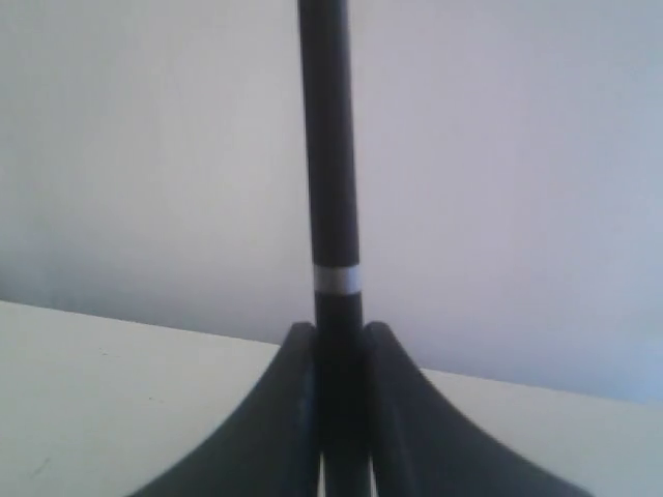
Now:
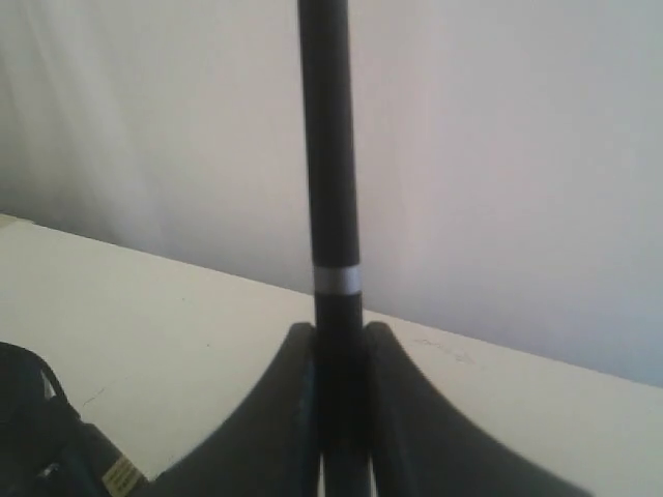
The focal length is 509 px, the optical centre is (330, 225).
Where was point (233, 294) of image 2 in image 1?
[163, 348]
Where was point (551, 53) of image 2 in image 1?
[452, 155]
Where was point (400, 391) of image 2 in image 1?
on the gripper
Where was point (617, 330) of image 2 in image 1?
[495, 350]
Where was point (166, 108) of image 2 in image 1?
[84, 170]
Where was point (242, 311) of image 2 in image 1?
[179, 365]
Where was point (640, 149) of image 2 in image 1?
[511, 224]
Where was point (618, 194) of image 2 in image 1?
[496, 253]
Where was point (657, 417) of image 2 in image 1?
[531, 413]
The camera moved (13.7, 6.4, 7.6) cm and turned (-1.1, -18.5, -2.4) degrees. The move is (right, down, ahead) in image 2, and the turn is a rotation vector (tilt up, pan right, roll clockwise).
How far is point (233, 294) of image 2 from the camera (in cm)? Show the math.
Same point in image 1: (163, 348)
Lens distortion: small
With the camera's turn undone = (163, 348) rotated by (1.1, 18.5, 2.4) degrees = (329, 328)
Shift in x = 329 - 233 = 96 px
Pixels from centre = 329 - 330 = -1 px
Depth = (focal length * move right - pixels from centre * move ahead) / shift = (509 * 13.7 - (-1) * 7.6) / 96 = (6973.3 - (-7.6)) / 96 = 6980.9 / 96 = 72.7 cm
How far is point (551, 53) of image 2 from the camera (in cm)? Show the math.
Same point in image 1: (452, 155)
Lens distortion: small
With the camera's turn undone = (452, 155) rotated by (1.1, 18.5, 2.4) degrees = (652, 144)
Shift in x = 652 - 551 = 101 px
Pixels from centre = 652 - 330 = 322 px
Depth = (focal length * move right - pixels from centre * move ahead) / shift = (509 * 13.7 - 322 * 7.6) / 101 = (6973.3 - 2447.2) / 101 = 4526.1 / 101 = 44.8 cm
